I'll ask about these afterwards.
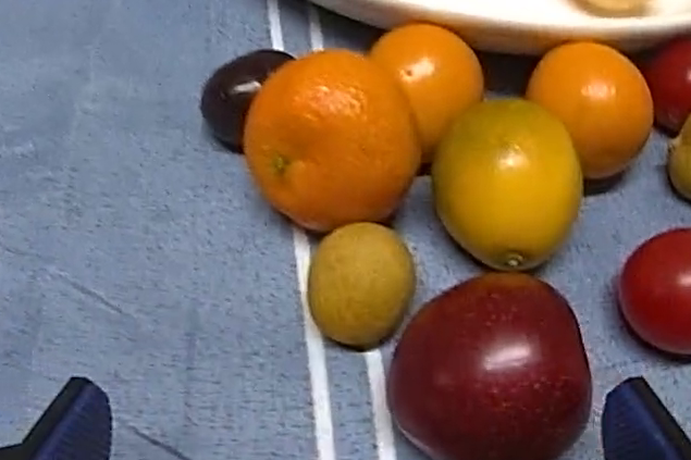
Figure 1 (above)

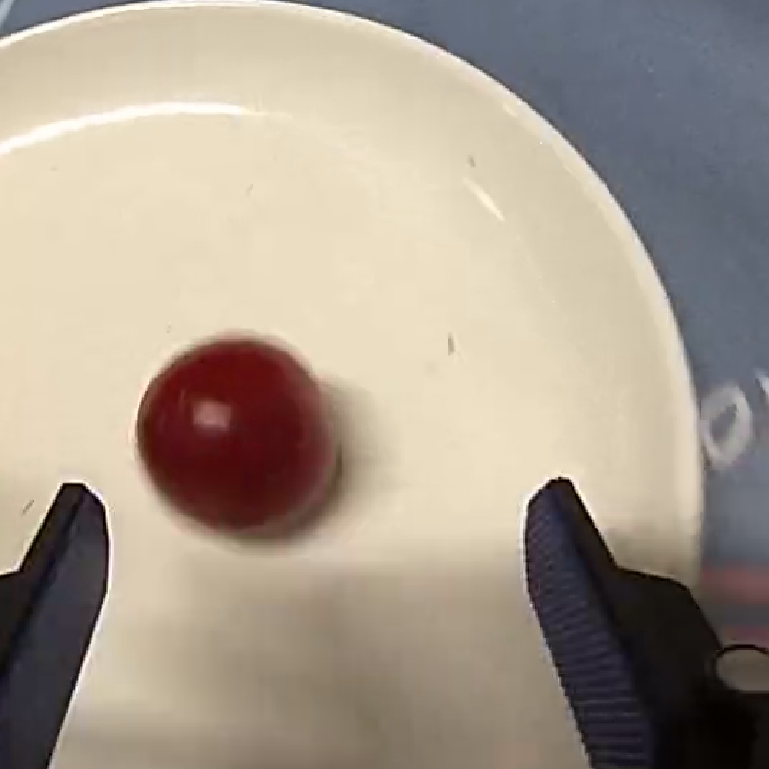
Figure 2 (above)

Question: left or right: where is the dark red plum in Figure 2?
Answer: Left

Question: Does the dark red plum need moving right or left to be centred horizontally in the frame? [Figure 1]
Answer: Left

